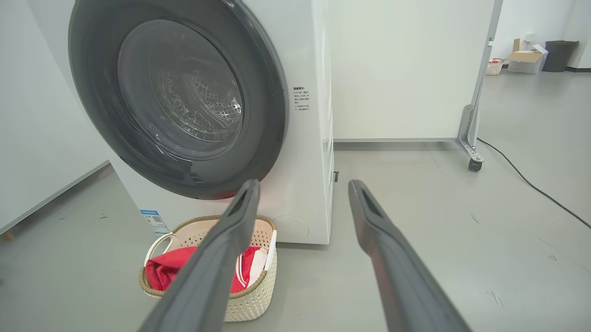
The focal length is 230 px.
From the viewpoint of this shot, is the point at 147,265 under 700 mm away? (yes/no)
yes

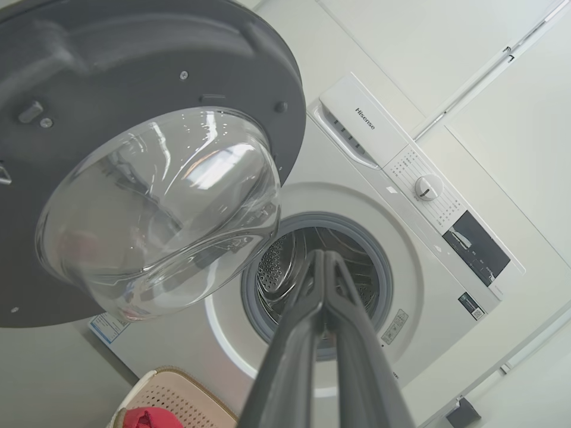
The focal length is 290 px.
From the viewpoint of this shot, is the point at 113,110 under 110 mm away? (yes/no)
no

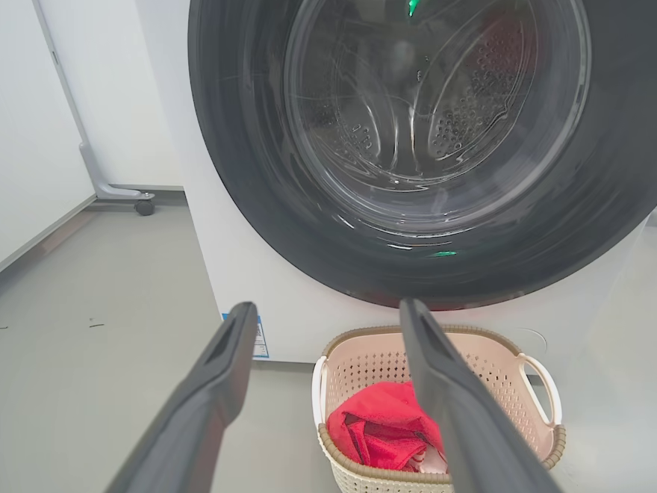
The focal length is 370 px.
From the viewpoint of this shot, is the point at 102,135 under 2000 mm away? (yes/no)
yes

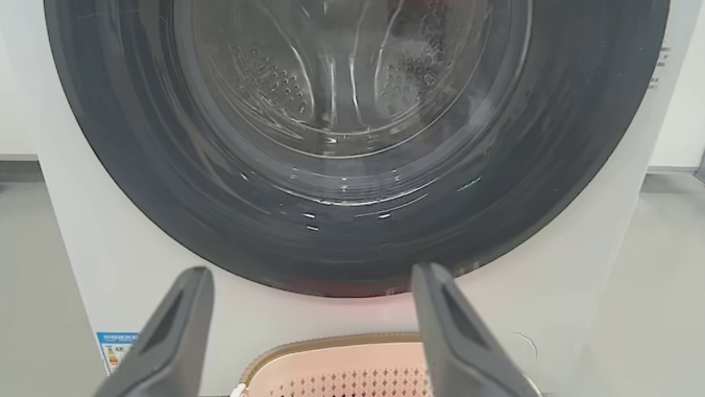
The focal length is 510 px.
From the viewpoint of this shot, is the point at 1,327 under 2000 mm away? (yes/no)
yes

